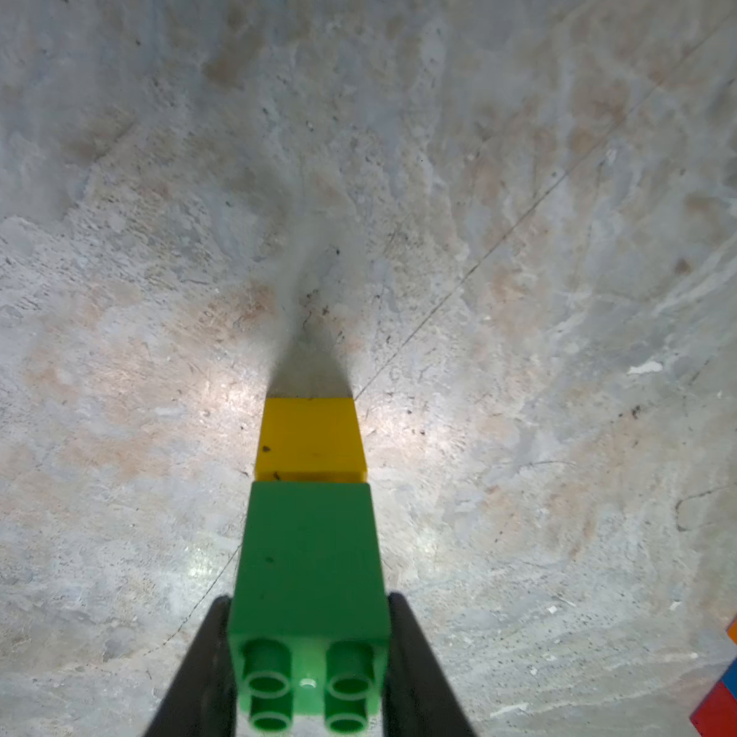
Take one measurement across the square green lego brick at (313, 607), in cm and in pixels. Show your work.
Physical span ≈ 3.1 cm
Endpoints: (231, 605), (388, 609)
Apparent span = √((388 − 231)² + (609 − 605)²) = 157 px
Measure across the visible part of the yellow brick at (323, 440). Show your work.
Physical span ≈ 3.1 cm
Endpoints: (259, 440), (361, 440)
Apparent span = 361 − 259 = 102 px
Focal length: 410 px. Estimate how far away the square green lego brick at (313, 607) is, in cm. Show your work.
Distance from the camera = focal length × physical span ÷ apparent span = 410 × 3.1 ÷ 157 = 8.1 cm
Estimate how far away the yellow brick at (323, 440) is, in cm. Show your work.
Distance from the camera = focal length × physical span ÷ apparent span = 410 × 3.1 ÷ 102 = 12.5 cm
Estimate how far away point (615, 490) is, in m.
0.169
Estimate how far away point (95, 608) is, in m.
0.200
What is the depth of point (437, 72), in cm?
10.8
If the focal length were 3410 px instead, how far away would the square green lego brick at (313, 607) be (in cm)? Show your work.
Distance from the camera = focal length × physical span ÷ apparent span = 3410 × 3.1 ÷ 157 = 67.3 cm
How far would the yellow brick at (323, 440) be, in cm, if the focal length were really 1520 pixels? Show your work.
Distance from the camera = focal length × physical span ÷ apparent span = 1520 × 3.1 ÷ 102 = 46.2 cm
